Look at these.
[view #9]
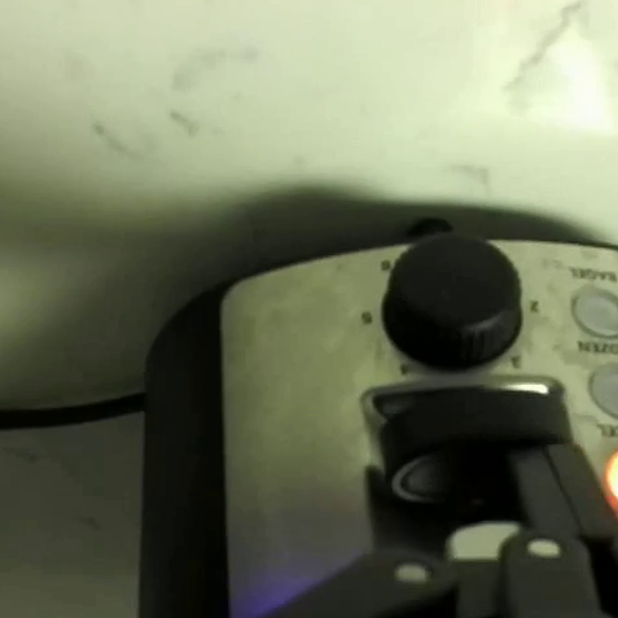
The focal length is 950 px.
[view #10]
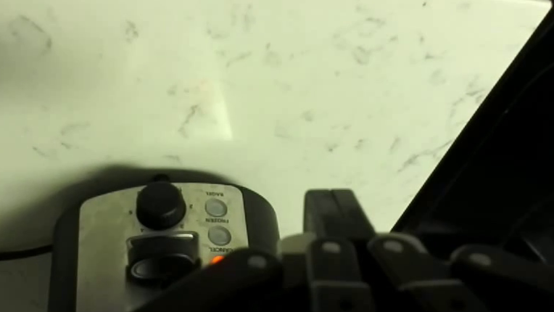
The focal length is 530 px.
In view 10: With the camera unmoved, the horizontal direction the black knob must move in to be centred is right.
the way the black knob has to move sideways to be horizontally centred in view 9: left.
